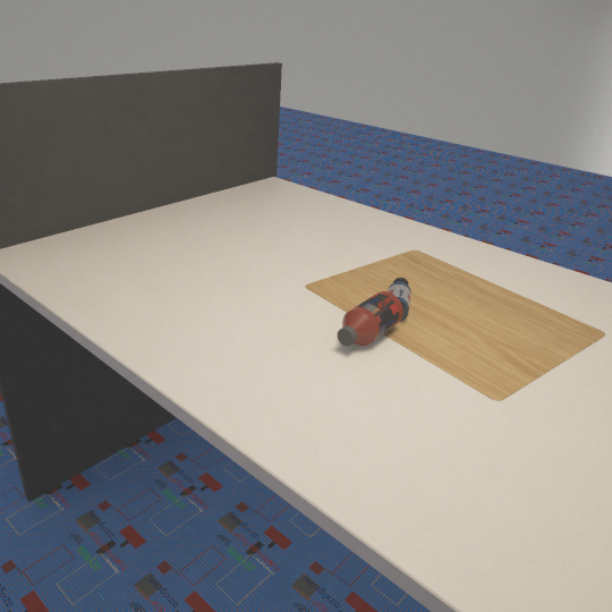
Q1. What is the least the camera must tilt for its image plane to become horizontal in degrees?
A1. Roughly 61 deg.

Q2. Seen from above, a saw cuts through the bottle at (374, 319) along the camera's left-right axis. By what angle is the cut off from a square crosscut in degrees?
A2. Roughly 35 deg.

